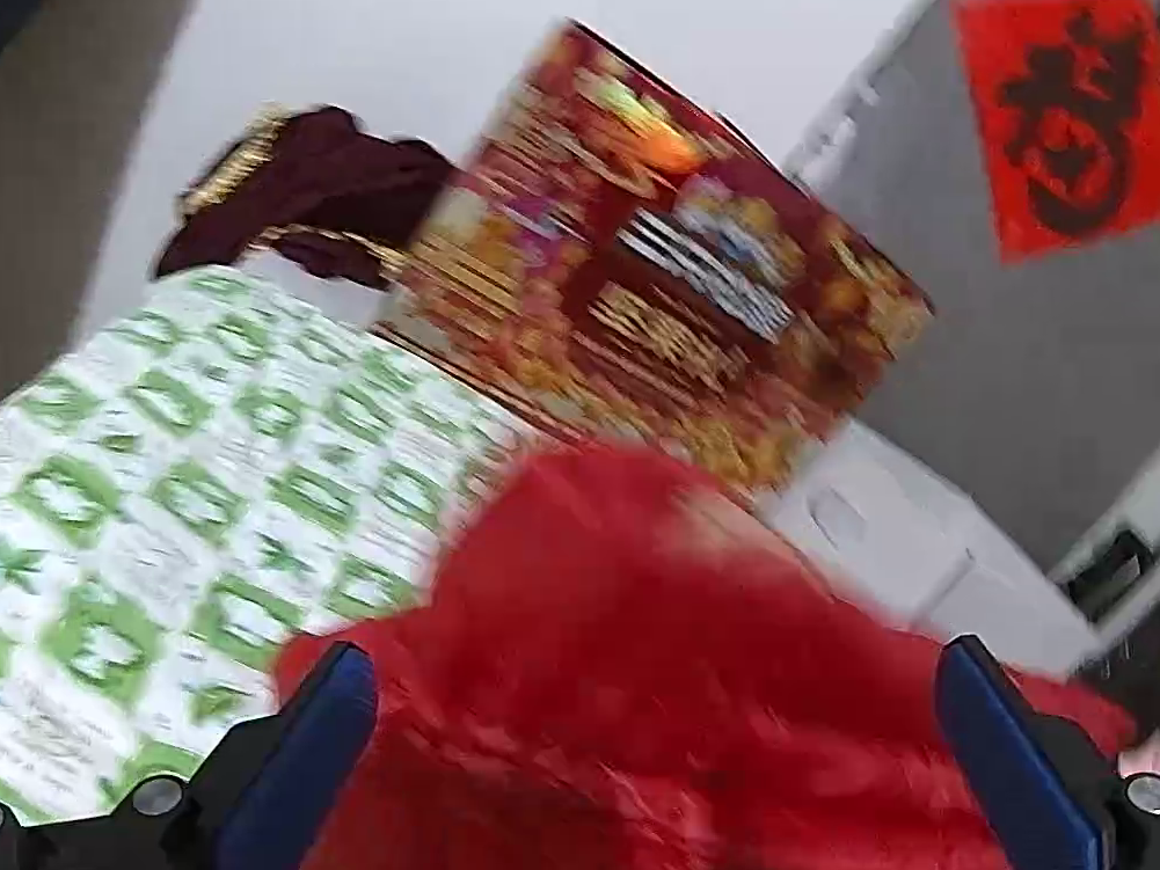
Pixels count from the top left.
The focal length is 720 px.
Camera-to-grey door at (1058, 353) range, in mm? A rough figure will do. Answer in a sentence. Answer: From the lens, the grey door at (1058, 353) is about 825 millimeters away.
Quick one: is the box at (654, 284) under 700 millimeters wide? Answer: Yes
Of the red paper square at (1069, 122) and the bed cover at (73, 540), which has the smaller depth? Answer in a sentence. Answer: Comparing how far the red paper square at (1069, 122) and the bed cover at (73, 540) are from the camera, the nearer is the bed cover.
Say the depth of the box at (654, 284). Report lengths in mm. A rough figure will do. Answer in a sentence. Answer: In camera coordinates, the box at (654, 284) has a depth of 526 millimeters.
